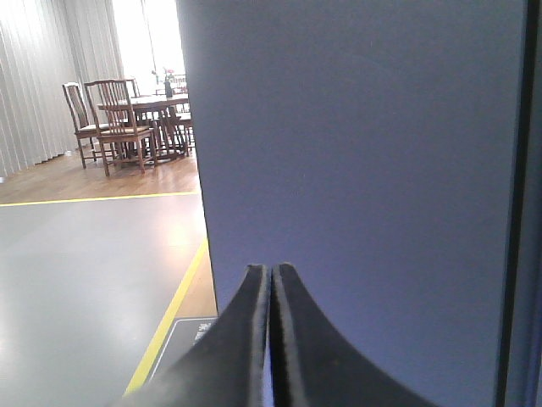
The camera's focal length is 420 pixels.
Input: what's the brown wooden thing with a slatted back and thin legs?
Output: it's a wooden chair.
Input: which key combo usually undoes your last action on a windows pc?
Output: ctrl + z
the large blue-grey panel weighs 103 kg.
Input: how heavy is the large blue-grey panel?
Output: 103 kg
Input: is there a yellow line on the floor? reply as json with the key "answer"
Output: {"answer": "yes"}
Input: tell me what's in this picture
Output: a big flat blue-grey panel fills much of the view, with a grey floor edged in yellow to its left, a wooden table and chairs in the background, and dark gripper fingers at the bottom.
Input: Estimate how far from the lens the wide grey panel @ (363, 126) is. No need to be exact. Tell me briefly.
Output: About 474mm.
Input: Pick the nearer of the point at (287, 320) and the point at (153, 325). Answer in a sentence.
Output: It's the point at (287, 320).
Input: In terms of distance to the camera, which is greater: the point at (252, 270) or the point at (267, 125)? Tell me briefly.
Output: The point at (267, 125), by depth.
